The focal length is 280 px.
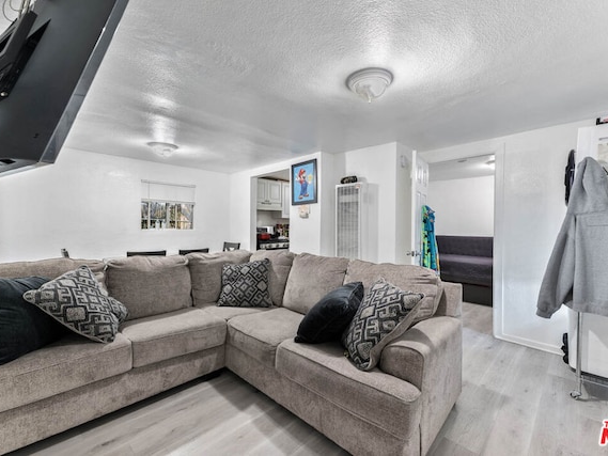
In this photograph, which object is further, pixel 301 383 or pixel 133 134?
pixel 133 134

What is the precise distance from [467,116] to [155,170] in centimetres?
469

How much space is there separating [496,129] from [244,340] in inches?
130

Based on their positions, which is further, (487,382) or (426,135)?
(426,135)

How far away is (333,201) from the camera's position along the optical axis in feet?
14.3

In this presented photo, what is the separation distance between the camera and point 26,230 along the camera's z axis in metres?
3.80

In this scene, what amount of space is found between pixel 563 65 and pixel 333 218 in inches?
118

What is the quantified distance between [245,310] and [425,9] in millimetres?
2418

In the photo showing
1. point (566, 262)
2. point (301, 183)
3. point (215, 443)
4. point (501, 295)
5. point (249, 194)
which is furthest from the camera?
point (249, 194)

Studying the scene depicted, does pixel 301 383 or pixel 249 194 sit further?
pixel 249 194

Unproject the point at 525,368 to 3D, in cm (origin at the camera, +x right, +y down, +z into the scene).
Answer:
(197, 125, 249)

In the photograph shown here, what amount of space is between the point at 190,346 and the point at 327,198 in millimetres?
2812

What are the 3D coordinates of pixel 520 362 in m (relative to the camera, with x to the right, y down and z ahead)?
(2.03, 1.26, 2.61)

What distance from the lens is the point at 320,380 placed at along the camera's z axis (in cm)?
155

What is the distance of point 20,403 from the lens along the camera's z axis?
1494mm

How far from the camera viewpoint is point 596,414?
1.86 m

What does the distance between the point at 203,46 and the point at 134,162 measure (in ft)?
12.1

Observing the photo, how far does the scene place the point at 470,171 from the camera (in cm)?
543

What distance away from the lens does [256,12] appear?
144 centimetres

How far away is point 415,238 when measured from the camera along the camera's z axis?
3148 mm

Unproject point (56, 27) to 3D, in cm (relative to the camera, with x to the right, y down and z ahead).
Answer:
(-54, -44, 63)

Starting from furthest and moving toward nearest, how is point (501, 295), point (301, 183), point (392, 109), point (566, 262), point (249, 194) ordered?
point (249, 194)
point (301, 183)
point (501, 295)
point (392, 109)
point (566, 262)

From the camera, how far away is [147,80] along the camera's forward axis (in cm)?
214
